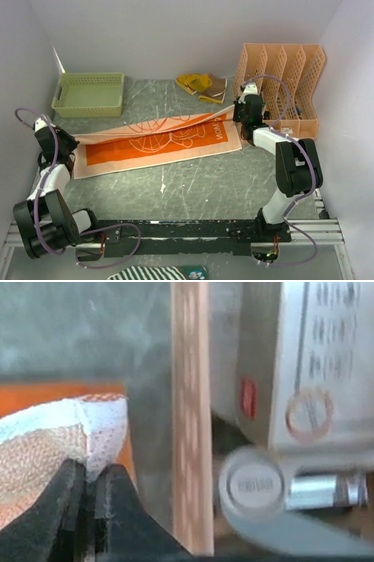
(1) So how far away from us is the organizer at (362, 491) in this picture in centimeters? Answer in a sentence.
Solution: In camera coordinates, the organizer at (362, 491) has a depth of 22.6 centimeters.
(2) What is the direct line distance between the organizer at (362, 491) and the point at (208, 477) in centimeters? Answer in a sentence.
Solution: Between the organizer at (362, 491) and the point at (208, 477), the distance is 8.3 centimeters.
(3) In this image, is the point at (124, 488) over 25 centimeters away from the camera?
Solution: No
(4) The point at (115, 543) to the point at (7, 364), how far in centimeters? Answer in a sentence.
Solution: The Euclidean distance from the point at (115, 543) to the point at (7, 364) measures 17.8 centimeters.
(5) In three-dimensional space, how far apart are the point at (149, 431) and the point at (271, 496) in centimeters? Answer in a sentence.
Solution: The real-world distance between the point at (149, 431) and the point at (271, 496) is approximately 6.1 centimeters.
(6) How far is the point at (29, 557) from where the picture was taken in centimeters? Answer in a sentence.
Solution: Relative to the camera, the point at (29, 557) sits at a depth of 8.3 centimeters.
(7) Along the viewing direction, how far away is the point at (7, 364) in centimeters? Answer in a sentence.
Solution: Looking through the camera, the point at (7, 364) is about 25.0 centimeters away.
